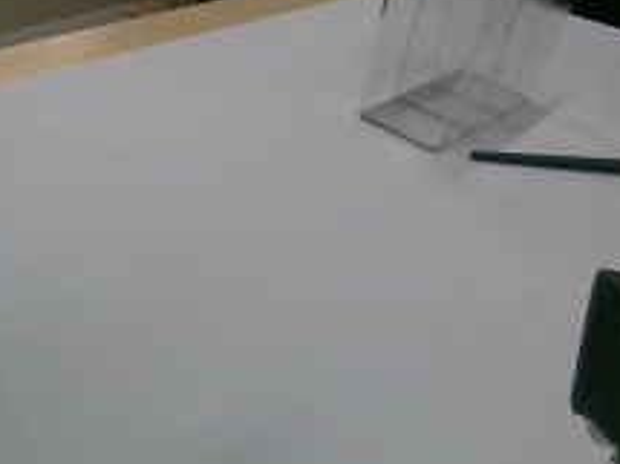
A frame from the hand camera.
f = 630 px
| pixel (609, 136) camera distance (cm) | 43.2 |
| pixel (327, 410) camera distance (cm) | 21.7 |
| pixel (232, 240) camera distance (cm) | 28.4 |
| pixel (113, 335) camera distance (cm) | 22.5 |
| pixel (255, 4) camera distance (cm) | 62.0 |
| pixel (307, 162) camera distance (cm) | 35.0 |
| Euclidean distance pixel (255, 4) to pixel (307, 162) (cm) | 33.2 |
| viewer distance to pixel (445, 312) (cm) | 27.0 |
